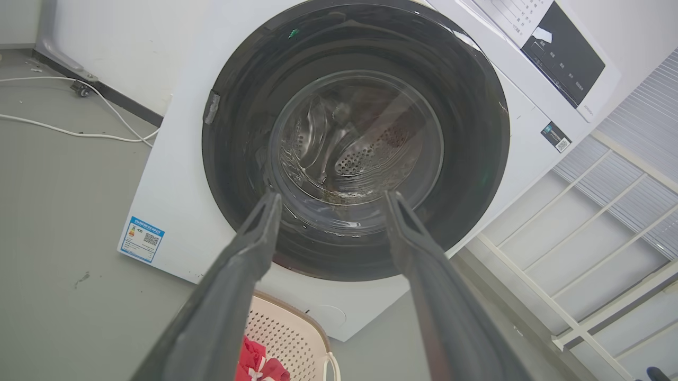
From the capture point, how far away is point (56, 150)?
0.689 m

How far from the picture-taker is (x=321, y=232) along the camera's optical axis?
522mm

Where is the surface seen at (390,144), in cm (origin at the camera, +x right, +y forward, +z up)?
(9.7, 48.6, 7.4)

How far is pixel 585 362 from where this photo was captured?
64.77 inches

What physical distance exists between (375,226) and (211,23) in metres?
0.438

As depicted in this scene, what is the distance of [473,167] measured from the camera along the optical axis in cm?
42.8

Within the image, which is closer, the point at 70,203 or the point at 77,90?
the point at 70,203

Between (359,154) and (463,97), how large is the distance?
20.2 centimetres

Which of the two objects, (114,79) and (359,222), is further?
(114,79)

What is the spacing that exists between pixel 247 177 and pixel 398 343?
0.774m

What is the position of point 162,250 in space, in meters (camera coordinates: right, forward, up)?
(-0.374, 0.549, -0.141)

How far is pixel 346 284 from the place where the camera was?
604 millimetres

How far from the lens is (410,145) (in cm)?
47.7

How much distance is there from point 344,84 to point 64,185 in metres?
0.749

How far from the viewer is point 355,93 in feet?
1.392

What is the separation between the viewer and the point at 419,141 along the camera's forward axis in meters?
0.463

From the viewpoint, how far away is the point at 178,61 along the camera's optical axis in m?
0.920

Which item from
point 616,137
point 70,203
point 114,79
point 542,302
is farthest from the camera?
point 542,302

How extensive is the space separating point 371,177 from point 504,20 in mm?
325

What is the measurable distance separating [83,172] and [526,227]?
2234 millimetres

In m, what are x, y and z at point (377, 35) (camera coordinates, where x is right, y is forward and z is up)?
(0.052, 0.342, 0.197)

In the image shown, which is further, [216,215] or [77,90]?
[77,90]

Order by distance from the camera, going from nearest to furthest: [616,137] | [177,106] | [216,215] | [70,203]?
[177,106] < [216,215] < [70,203] < [616,137]
